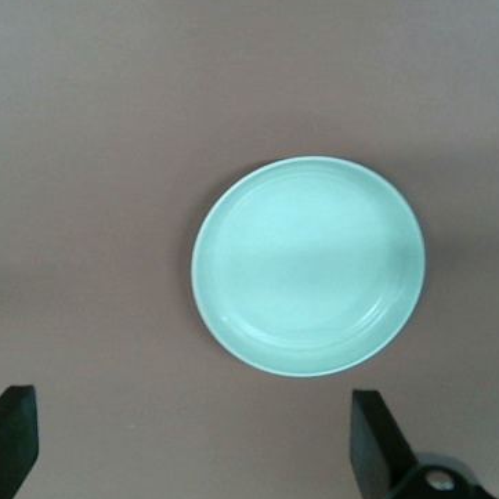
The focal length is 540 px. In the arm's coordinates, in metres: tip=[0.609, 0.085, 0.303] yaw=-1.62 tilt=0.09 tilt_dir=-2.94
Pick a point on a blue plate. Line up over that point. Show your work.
Blue plate: at (308, 260)
Spot straight below the gripper: (209, 208)
Error right in the image ≈ 0.087 m
Error up in the image ≈ -0.053 m
Image right, in the arm's axes = (cos(yaw), sin(yaw)) = (cos(-1.62), sin(-1.62)) = (-0.049, -0.999)
Image up, in the arm's axes = (-sin(yaw), cos(yaw)) = (0.999, -0.049)
Move = error right × image right + error up × image up = 0.087 × (-0.049, -0.999) + (-0.053) × (0.999, -0.049) = (-0.057, -0.084) m
Target = tip + move = (0.609, 0.085) + (-0.057, -0.084) = (0.552, 0.001) m
Distance to move = √((-0.057)² + (-0.084)²) = 0.102 m
Lined up to begin with (within 0.02 m)? 0.102 ≥ 0.02, so no
